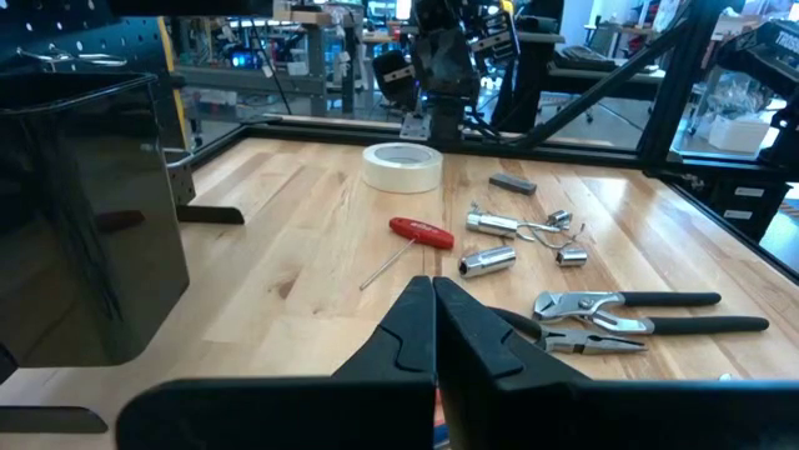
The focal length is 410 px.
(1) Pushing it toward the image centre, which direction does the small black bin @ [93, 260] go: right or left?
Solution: Right
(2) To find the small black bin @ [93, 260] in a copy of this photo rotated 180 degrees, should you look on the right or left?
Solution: Right
